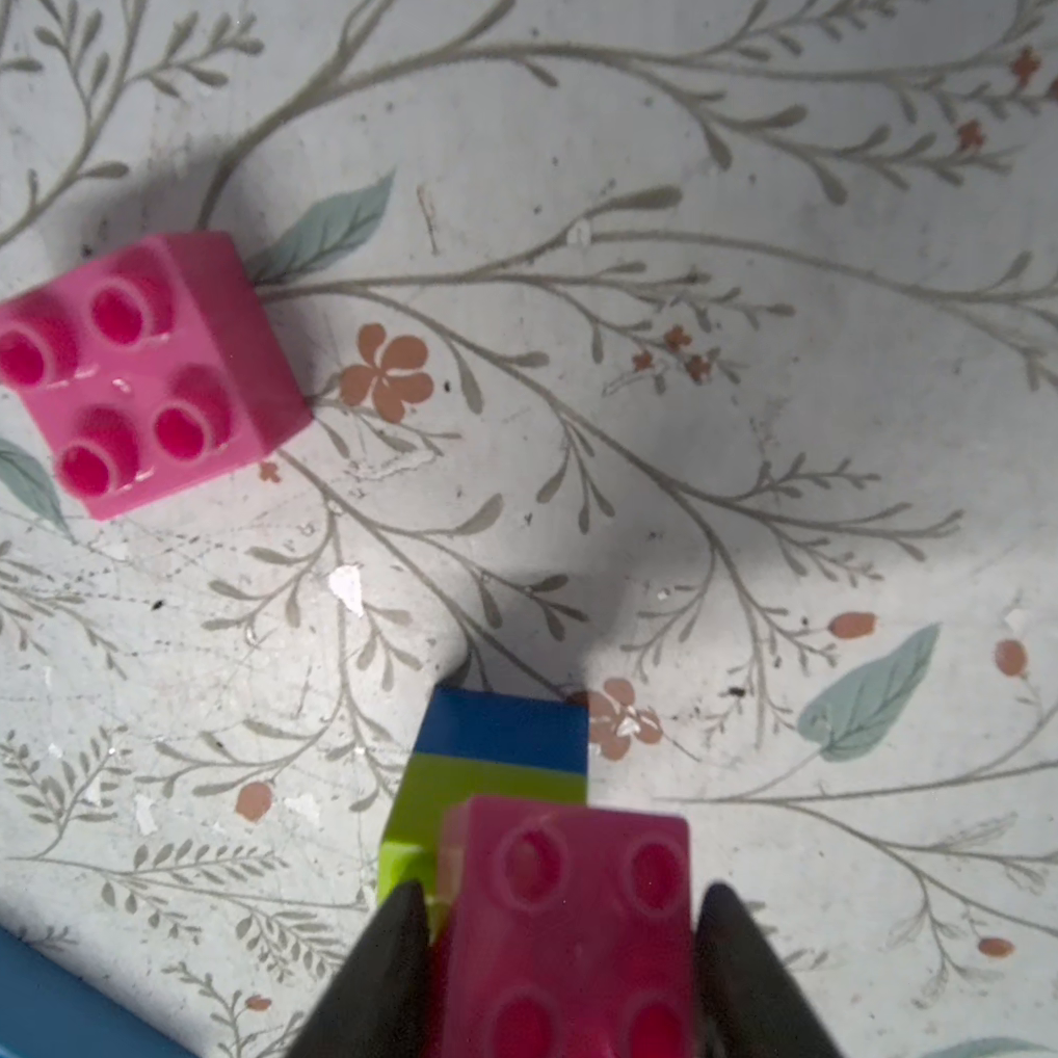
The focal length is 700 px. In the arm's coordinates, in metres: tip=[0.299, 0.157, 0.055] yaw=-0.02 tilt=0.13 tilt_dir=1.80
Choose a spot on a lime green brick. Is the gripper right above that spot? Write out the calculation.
Lime green brick: pixel (444, 779)
Spot straight below the gripper: (575, 920)
Gap right in the picture ≈ -0.023 m
Gap up in the picture ≈ 0.002 m
Picture right, in the arm's axes = (cos(yaw), sin(yaw)) = (cos(-0.02), sin(-0.02)) = (1.000, -0.020)
Picture up, in the arm's axes = (-sin(yaw), cos(yaw)) = (0.020, 1.000)
Move = gap right × picture right + gap up × picture up = -0.023 × (1.000, -0.020) + 0.002 × (0.020, 1.000) = (-0.023, 0.002) m
New position = tip + move = (0.299, 0.157) + (-0.023, 0.002) = (0.276, 0.159) m
Length of the move = √((-0.023)² + 0.002²) = 0.023 m
Lined up (within 0.02 m)? 0.023 ≥ 0.02, so no
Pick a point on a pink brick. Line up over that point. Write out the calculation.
Pink brick: pixel (138, 360)
Spot straight below the gripper: (575, 920)
Gap right in the picture ≈ -0.064 m
Gap up in the picture ≈ 0.067 m
Picture right, in the arm's axes = (cos(yaw), sin(yaw)) = (cos(-0.02), sin(-0.02)) = (1.000, -0.020)
Picture up, in the arm's axes = (-sin(yaw), cos(yaw)) = (0.020, 1.000)
Move = gap right × picture right + gap up × picture up = -0.064 × (1.000, -0.020) + 0.067 × (0.020, 1.000) = (-0.063, 0.068) m
New position = tip + move = (0.299, 0.157) + (-0.063, 0.068) = (0.236, 0.225) m
Length of the move = √((-0.063)² + 0.068²) = 0.093 m
Lined up already (within 0.02 m)? 0.093 ≥ 0.02, so no
